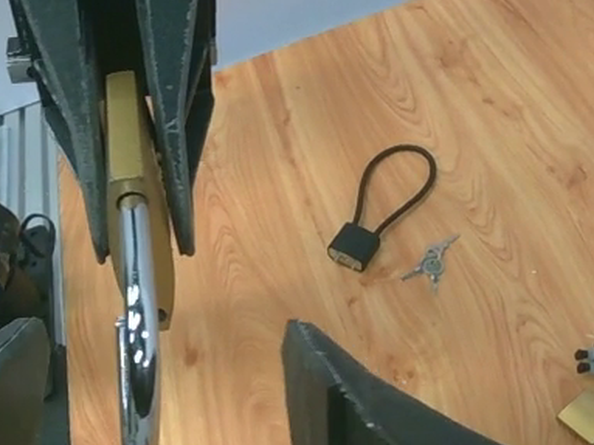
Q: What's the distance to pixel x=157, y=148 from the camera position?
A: Roughly 7.9 inches.
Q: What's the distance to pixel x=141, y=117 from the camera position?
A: Roughly 7.5 inches.
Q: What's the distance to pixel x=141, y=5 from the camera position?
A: Roughly 7.8 inches.
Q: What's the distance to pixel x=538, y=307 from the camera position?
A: Roughly 21.0 inches.
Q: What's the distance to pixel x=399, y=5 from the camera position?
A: Roughly 30.3 inches.
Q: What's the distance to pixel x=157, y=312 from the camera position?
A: Roughly 6.1 inches.
